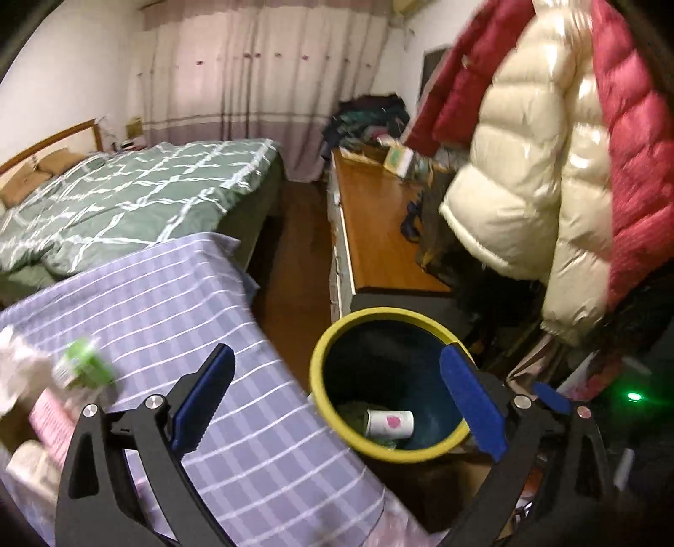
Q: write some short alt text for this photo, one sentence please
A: a robot gripper's view of a bedroom with a checked cloth, an open bin and puffer jackets hanging on the right.
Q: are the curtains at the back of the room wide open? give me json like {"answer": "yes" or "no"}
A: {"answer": "no"}
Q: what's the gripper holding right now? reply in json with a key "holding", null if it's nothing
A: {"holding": null}
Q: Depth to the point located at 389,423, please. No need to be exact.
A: Approximately 39 cm.
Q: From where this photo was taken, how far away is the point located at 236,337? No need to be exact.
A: Approximately 26 cm.
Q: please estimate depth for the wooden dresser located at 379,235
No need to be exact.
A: Approximately 85 cm.
